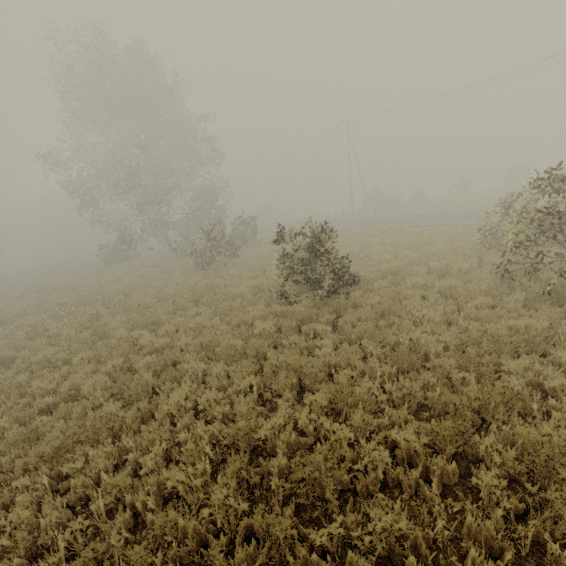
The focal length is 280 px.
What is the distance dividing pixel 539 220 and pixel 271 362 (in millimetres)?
7511

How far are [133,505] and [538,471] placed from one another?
5383mm

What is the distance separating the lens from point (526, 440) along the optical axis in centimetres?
366

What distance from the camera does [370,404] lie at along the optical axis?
5016 mm

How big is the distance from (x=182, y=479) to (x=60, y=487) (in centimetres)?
252

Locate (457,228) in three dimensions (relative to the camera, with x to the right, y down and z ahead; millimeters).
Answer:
(10753, -3348, 17422)

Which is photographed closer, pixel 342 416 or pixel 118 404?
pixel 342 416

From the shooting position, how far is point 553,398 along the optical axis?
4758 mm

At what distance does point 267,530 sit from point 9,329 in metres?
15.8

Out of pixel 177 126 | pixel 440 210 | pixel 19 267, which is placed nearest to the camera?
pixel 440 210

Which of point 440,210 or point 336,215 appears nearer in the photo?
point 440,210

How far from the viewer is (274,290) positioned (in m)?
11.8

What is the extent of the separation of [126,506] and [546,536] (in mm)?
5155

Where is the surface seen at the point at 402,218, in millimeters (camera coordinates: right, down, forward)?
(10414, -5572, 24594)

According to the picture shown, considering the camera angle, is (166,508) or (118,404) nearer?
(166,508)

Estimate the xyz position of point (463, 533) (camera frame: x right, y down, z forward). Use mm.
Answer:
(1972, 2734, 3086)

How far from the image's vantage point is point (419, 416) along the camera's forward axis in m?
4.87

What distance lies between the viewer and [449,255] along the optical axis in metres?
12.1

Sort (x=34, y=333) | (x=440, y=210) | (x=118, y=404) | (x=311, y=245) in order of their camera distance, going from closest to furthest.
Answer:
1. (x=118, y=404)
2. (x=311, y=245)
3. (x=34, y=333)
4. (x=440, y=210)

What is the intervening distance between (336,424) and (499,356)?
3.96 m

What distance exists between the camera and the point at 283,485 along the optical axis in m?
3.64

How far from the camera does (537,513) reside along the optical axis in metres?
3.28
